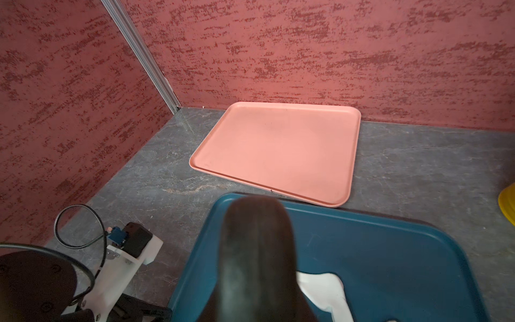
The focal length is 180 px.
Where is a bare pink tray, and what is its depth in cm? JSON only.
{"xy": [278, 147], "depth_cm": 43.8}
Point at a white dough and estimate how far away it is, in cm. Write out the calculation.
Location: (326, 290)
Edges: (316, 306), (341, 280)
Span in pixels = sqrt((341 - 316)^2 + (306 - 280)^2) = 36 px
Real span: about 4.6 cm
Distance from the camera = focal length * real span / span in pixels = 180 * 4.6 / 36 = 23.0 cm
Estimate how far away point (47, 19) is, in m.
0.43
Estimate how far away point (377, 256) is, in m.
0.25
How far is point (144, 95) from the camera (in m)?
0.65
